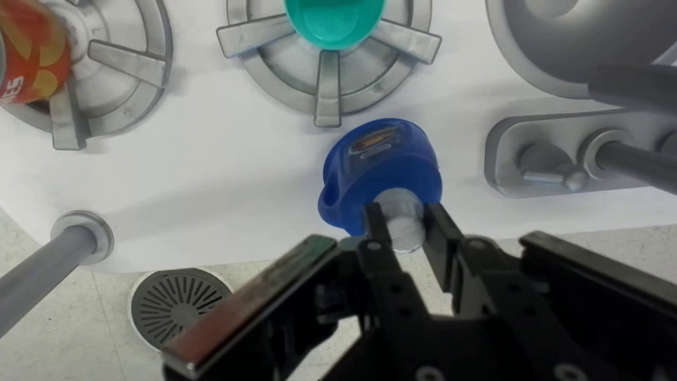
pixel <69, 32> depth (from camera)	24 centimetres
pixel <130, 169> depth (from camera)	28 centimetres
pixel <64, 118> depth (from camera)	25 centimetres
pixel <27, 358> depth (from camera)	91 centimetres
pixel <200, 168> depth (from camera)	29 centimetres
